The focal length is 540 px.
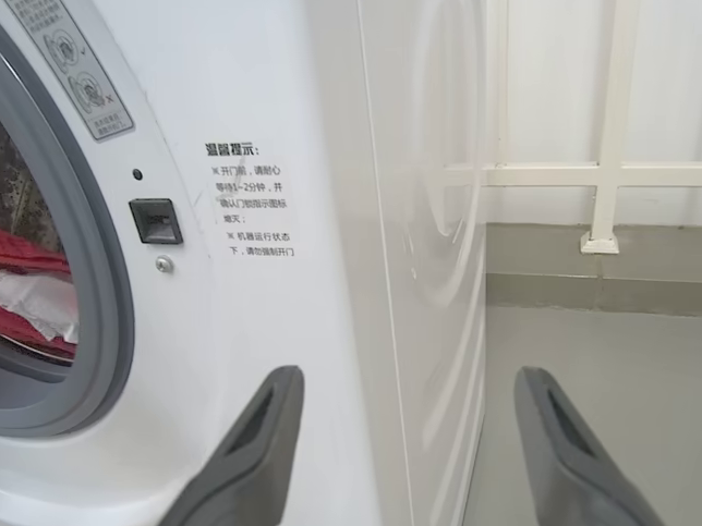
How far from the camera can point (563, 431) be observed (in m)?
0.09

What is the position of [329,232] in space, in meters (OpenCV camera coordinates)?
(-0.009, -0.012, 0.219)

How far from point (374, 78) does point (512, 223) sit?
1148 mm

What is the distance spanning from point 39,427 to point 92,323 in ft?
0.43

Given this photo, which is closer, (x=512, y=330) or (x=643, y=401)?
(x=643, y=401)

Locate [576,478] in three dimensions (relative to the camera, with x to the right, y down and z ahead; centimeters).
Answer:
(3.3, 3.1, 7.2)

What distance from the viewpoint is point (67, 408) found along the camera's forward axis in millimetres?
358

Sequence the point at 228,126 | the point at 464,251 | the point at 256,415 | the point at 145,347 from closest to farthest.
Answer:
1. the point at 256,415
2. the point at 228,126
3. the point at 145,347
4. the point at 464,251

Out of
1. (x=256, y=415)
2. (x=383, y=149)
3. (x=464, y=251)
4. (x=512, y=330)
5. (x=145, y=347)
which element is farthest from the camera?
(x=512, y=330)

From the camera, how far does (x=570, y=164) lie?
115.5 cm

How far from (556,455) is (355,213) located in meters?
0.17

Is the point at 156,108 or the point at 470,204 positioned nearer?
the point at 156,108

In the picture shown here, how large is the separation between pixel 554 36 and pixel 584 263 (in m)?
0.46

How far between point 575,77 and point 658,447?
0.78 metres

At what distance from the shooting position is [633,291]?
3.310 ft

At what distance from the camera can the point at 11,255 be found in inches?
14.84

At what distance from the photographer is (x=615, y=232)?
121.2cm

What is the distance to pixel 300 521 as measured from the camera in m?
0.31

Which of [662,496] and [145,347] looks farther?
[662,496]

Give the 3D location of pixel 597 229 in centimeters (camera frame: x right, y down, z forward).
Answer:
(53.0, -7.4, 113.6)

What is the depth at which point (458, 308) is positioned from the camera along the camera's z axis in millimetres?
502

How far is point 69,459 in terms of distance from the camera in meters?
0.39

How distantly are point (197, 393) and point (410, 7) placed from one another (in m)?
0.24
